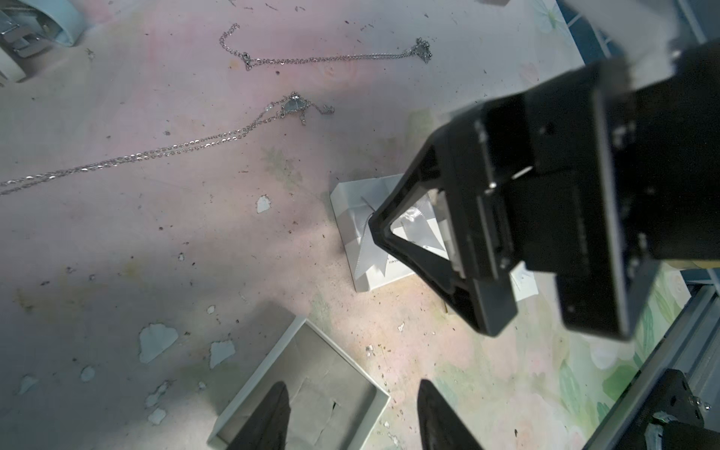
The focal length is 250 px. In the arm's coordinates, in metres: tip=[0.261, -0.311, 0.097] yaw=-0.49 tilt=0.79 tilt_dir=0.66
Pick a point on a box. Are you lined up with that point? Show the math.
Box: at (338, 400)
Going straight down, the gripper lands at: (308, 351)
Offset right in the image ≈ 0.021 m
Offset up in the image ≈ -0.029 m
Image right, in the arm's axes = (cos(yaw), sin(yaw)) = (cos(-0.49), sin(-0.49)) = (0.882, -0.471)
Image up, in the arm's axes = (-sin(yaw), cos(yaw)) = (0.471, 0.882)
Move = offset right * image right + offset up * image up = 0.021 * (0.882, -0.471) + (-0.029) * (0.471, 0.882) = (0.005, -0.035) m
New position = tip + move = (0.261, -0.311) + (0.005, -0.035) = (0.266, -0.346) m
Distance to move = sqrt(0.005^2 + (-0.035)^2) = 0.035 m
Lined up (within 0.02 m)? 0.035 >= 0.02, so no
